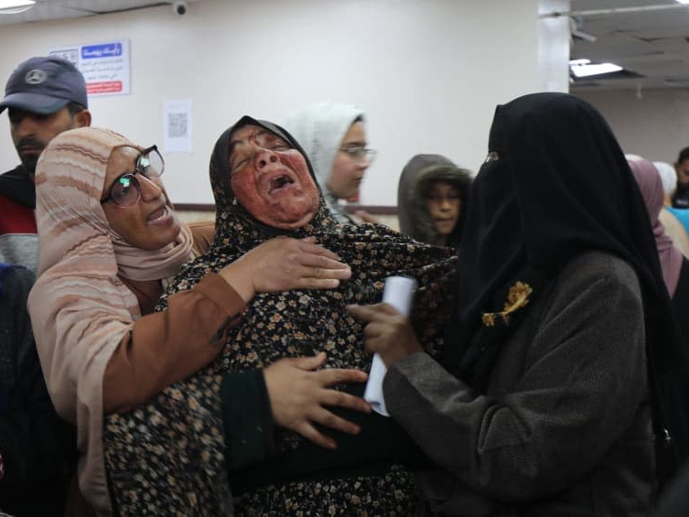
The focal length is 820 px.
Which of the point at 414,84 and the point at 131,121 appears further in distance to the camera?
the point at 131,121

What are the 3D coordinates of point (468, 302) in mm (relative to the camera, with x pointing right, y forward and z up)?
(228, 1508, -81)

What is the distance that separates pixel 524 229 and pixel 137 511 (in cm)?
85

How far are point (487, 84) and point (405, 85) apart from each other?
1.74ft

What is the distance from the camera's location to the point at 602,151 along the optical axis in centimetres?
140

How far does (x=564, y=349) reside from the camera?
1278 mm

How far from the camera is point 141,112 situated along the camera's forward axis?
19.9 feet

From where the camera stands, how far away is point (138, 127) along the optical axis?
20.0 feet

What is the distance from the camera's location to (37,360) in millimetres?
1750

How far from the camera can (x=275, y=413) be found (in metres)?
1.47

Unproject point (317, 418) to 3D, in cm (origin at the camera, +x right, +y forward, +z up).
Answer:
(-5, 147, -29)

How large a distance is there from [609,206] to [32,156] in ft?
6.27

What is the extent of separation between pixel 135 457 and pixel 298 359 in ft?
1.11

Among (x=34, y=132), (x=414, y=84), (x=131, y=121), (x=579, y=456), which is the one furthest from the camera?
(x=131, y=121)

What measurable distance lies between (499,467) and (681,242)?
2.84 meters

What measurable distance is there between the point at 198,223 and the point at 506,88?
10.1ft

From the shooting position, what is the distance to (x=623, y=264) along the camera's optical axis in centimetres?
132

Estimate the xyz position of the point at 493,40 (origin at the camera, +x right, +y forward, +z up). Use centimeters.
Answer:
(88, 483, 129)

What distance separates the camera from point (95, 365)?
146cm

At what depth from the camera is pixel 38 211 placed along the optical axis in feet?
5.59

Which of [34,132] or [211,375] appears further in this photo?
[34,132]

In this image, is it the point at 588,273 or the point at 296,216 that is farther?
the point at 296,216

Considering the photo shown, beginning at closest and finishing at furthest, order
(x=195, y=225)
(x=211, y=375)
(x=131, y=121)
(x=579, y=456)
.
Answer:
1. (x=579, y=456)
2. (x=211, y=375)
3. (x=195, y=225)
4. (x=131, y=121)
